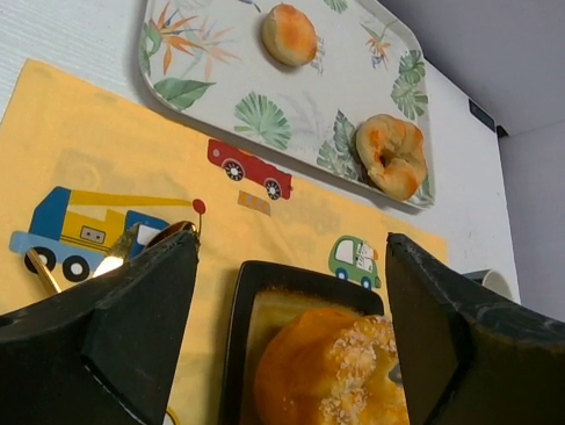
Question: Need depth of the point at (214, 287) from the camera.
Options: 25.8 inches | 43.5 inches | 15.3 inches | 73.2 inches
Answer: 15.3 inches

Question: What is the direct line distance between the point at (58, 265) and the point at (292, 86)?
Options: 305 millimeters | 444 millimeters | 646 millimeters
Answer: 305 millimeters

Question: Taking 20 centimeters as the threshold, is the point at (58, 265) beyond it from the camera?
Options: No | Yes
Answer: Yes

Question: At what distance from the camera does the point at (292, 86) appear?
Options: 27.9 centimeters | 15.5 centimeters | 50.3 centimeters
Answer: 50.3 centimeters

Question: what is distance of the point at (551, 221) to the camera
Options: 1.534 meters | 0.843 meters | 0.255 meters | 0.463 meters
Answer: 0.843 meters

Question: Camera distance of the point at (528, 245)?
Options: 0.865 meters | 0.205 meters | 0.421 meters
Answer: 0.865 meters

